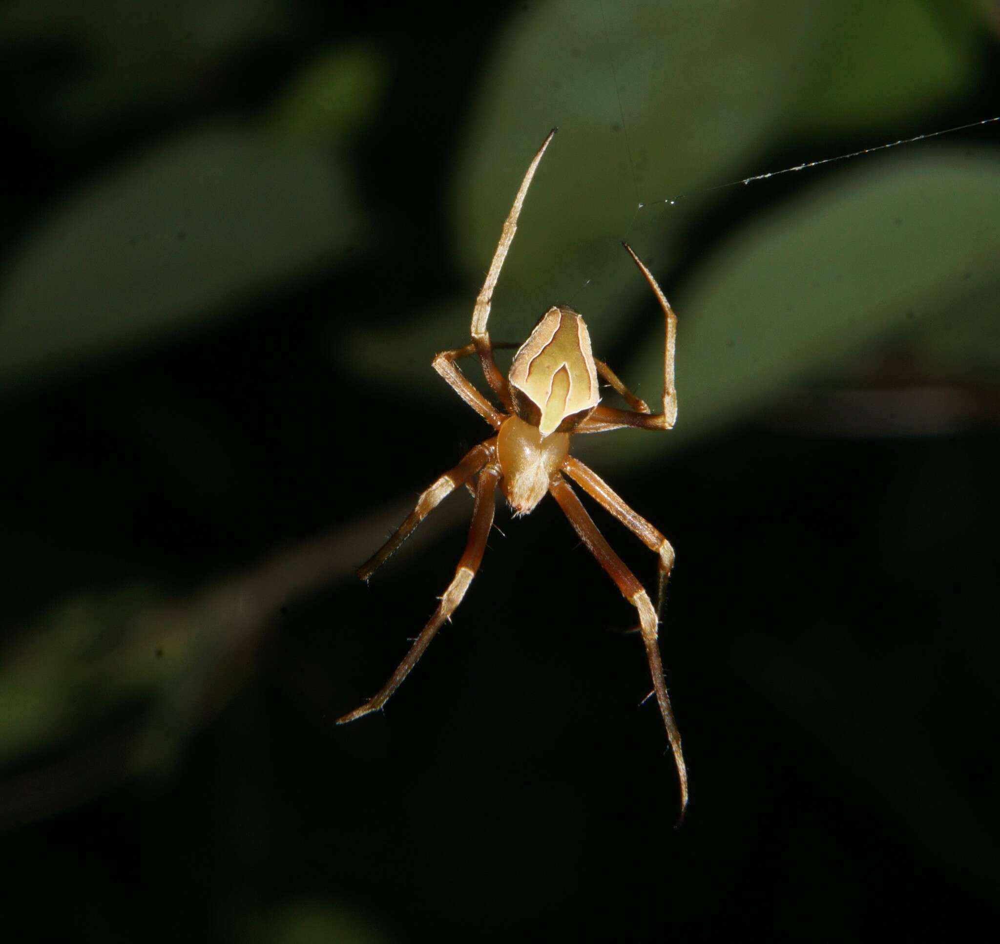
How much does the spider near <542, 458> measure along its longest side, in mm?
32 millimetres
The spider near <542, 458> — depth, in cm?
6.3 centimetres
